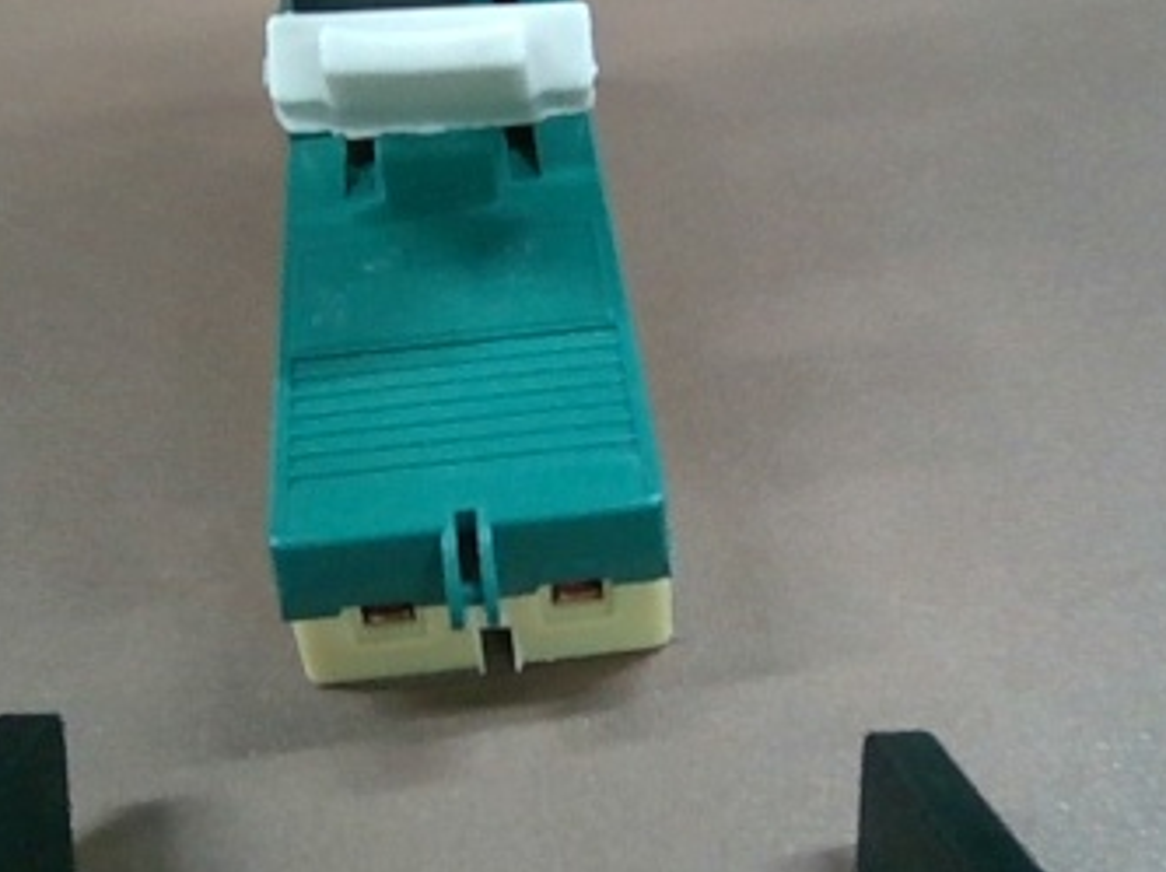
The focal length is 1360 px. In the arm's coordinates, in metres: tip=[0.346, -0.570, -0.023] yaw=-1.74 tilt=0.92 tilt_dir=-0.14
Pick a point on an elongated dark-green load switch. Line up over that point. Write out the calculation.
Elongated dark-green load switch: at (460, 407)
Where the gripper would land: (468, 797)
Gap right in the image ≈ 0.002 m
Gap up in the image ≈ 0.026 m
Image right, in the arm's axes = (cos(yaw), sin(yaw)) = (cos(-1.74), sin(-1.74)) = (-0.168, -0.986)
Image up, in the arm's axes = (-sin(yaw), cos(yaw)) = (0.986, -0.168)
Move = gap right * image right + gap up * image up = 0.002 * (-0.168, -0.986) + 0.026 * (0.986, -0.168) = (0.025, -0.006) m
Target = tip + move = (0.346, -0.570) + (0.025, -0.006) = (0.371, -0.576) m
Length of the move = sqrt(0.025^2 + (-0.006)^2) = 0.026 m
Lined up to begin with (within 0.02 m)? 0.026 >= 0.02, so no
